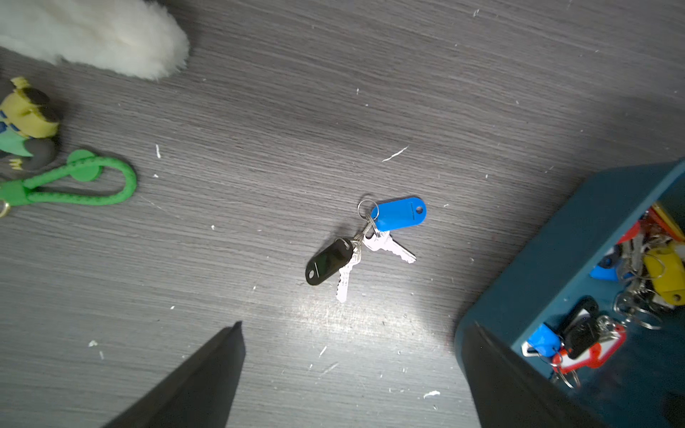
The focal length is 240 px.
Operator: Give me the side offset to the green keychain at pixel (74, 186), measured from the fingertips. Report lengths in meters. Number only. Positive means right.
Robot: -0.210
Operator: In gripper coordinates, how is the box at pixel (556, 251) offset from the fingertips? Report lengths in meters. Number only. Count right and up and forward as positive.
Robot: [0.161, -0.024, 0.087]
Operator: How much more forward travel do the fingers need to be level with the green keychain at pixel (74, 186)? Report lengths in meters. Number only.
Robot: 0.108
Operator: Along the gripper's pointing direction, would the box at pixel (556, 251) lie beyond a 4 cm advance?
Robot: yes
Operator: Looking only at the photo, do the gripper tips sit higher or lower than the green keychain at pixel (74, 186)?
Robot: lower
